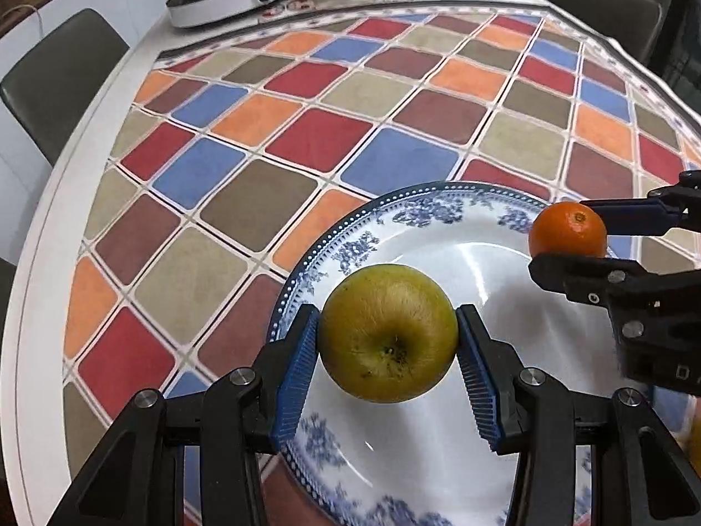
Which way along the image's horizontal axis does the white plate near (501, 269) need to go to meet the yellow-green apple near (389, 333)? Reply with left or right.
Answer: Left.
Along the camera's depth axis, is the white plate near (501, 269) closer or farther than the yellow-green apple near (389, 333)?
Answer: Farther.
Does the width of the yellow-green apple near (389, 333) exceed 0.7 inches? Return a boolean.
Answer: True
